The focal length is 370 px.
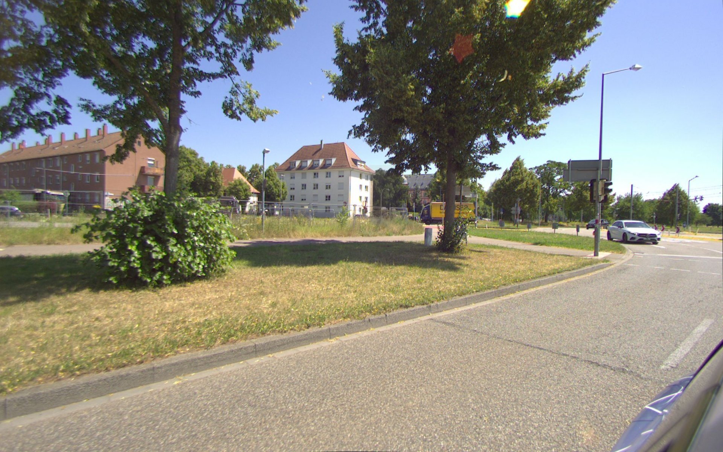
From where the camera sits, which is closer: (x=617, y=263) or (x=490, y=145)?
(x=617, y=263)

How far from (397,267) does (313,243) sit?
24.0ft

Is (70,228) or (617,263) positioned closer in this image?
(70,228)

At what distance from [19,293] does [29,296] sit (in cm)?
47

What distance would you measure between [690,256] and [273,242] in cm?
1722

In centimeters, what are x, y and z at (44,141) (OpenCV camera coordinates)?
(-5768, -1423, 6911)

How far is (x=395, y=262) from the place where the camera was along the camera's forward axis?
35.0 ft

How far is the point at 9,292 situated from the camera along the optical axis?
6355 mm

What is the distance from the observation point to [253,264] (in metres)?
10.4

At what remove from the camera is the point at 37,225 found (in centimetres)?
645

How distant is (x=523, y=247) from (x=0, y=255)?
65.3 feet

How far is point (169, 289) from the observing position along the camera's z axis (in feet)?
22.3

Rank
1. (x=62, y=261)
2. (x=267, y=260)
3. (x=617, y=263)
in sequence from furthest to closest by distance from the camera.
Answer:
(x=617, y=263), (x=267, y=260), (x=62, y=261)

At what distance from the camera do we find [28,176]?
64.6m

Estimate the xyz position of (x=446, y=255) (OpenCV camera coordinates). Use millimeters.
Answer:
(3170, 1139, 13184)

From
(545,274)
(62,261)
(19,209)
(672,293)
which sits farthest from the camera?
(19,209)

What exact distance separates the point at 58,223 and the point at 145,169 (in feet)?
189

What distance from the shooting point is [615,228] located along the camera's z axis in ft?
82.9

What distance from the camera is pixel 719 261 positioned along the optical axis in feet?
43.8

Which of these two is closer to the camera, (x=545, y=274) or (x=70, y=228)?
(x=70, y=228)

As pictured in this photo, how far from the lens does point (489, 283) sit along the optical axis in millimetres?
7566

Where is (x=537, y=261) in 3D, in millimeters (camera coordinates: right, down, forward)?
(5620, 1197, 11604)

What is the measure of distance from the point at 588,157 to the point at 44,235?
24.1 m
